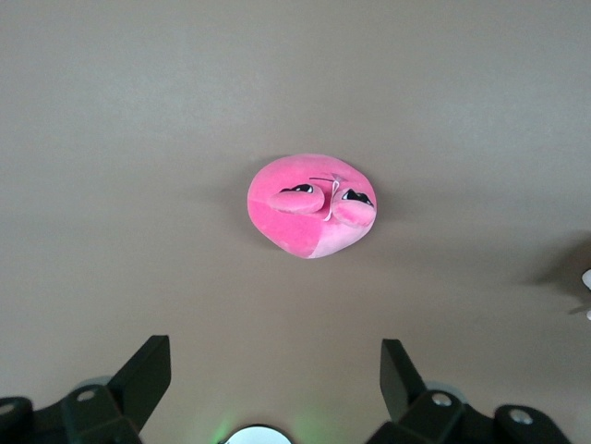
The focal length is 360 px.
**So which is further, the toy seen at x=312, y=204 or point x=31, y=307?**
point x=31, y=307

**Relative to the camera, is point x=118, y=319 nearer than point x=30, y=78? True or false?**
false

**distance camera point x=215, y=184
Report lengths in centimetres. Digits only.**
58.8

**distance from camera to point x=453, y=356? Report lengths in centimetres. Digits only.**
64.5

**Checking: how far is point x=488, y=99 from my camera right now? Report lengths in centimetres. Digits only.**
54.4

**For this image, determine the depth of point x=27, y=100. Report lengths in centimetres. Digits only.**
56.7

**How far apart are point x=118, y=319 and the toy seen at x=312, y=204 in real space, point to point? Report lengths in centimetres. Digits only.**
46.8

